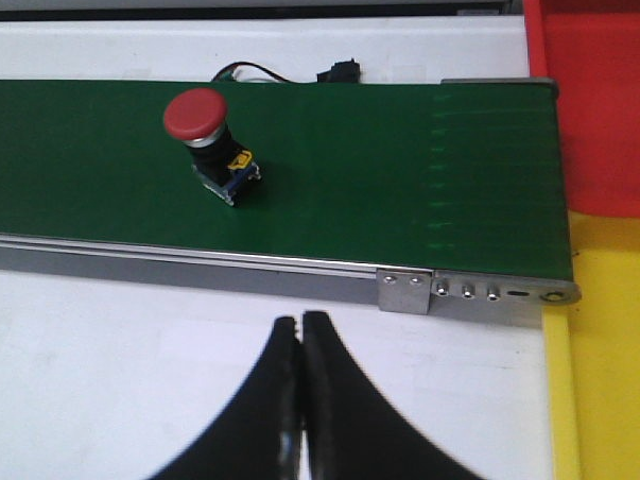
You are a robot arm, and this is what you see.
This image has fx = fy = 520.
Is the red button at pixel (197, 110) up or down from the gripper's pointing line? Move up.
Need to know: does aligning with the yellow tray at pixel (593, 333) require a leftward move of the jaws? Nope
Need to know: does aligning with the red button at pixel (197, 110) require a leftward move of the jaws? Yep
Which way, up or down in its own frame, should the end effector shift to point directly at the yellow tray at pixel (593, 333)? Move the gripper down.
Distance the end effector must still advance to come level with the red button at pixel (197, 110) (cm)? It's 20.2 centimeters.
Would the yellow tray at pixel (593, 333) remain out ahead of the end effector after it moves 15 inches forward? Nope
